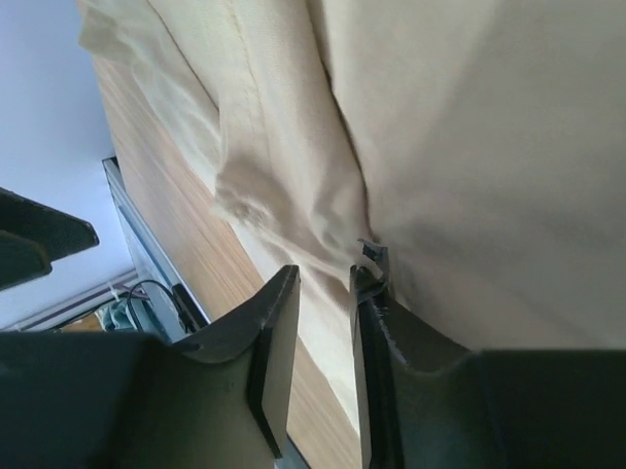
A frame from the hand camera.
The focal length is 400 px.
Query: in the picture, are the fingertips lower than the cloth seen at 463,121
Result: Yes.
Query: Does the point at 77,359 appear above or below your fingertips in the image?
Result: In the image, the point at 77,359 is below the fingertips.
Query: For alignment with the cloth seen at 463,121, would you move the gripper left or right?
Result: Looks like right.
